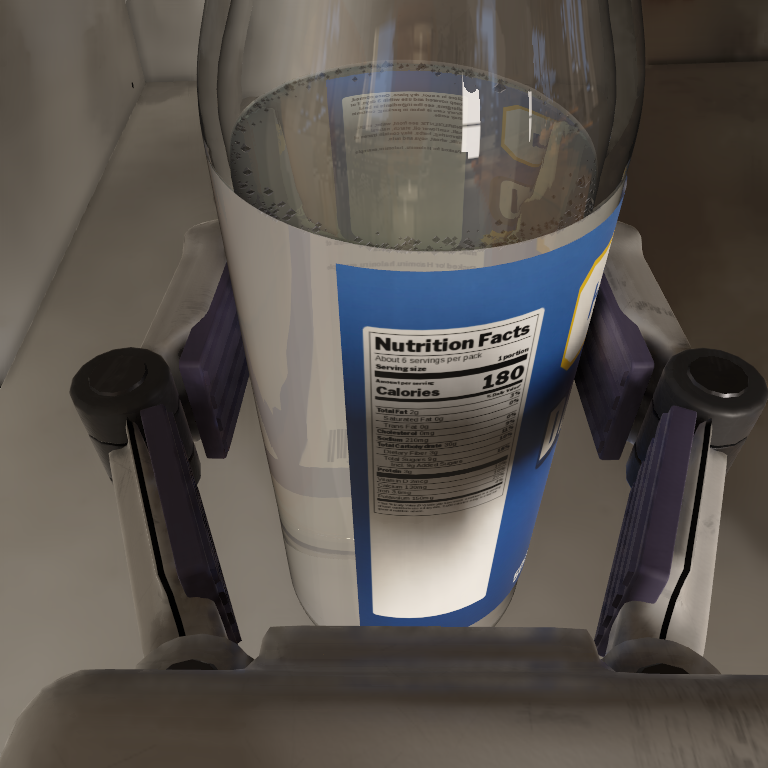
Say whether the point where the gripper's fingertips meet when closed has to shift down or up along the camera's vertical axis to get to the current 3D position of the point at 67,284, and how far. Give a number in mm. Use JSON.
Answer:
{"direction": "up", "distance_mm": 34}

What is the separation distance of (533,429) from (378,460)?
0.028 meters

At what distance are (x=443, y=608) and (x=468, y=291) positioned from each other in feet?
0.287

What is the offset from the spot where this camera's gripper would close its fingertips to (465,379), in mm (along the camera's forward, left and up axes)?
(-38, -7, -17)

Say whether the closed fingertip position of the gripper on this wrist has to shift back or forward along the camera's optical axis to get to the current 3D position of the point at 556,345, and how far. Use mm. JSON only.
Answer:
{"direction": "back", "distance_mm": 33}

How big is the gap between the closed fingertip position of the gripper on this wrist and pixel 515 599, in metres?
0.124

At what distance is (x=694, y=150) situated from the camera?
1.469 ft

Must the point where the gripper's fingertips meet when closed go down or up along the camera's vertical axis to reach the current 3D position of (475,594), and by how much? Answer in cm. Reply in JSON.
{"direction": "down", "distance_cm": 6.5}

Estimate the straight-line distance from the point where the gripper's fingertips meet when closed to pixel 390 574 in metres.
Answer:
0.057

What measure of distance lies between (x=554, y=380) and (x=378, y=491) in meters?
0.036

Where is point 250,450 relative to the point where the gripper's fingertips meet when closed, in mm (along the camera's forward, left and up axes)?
(124, 58, -44)

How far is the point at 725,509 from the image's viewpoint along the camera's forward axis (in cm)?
23.8

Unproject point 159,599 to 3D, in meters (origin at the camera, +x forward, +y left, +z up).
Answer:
(0.081, 0.028, -0.026)

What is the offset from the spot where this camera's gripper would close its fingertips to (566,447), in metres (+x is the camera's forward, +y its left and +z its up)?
(0.125, -0.067, -0.043)

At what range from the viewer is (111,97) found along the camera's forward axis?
0.458m

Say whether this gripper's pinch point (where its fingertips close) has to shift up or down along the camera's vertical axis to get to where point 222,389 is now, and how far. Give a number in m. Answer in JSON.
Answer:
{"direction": "down", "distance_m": 0.019}

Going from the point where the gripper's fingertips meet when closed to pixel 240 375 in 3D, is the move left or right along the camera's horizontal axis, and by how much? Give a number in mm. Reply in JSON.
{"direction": "left", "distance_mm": 34}

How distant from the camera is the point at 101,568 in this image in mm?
222

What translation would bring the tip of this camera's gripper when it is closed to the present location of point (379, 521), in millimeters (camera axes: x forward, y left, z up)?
(-12, 6, -43)

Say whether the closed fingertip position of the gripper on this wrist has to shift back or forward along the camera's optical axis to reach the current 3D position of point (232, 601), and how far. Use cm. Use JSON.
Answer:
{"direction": "forward", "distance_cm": 7.9}
